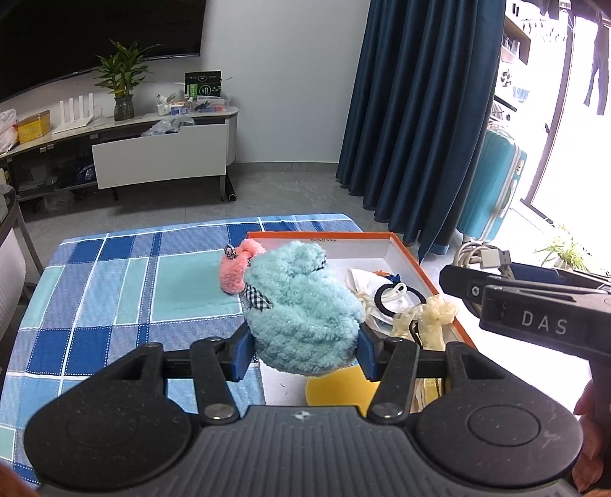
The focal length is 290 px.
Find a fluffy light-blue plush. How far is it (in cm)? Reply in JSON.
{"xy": [302, 306], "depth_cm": 12.6}
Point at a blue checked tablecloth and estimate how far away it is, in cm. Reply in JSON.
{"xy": [115, 291], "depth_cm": 31.4}
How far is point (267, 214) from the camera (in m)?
1.25
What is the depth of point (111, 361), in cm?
23.7
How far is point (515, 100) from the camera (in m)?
1.58
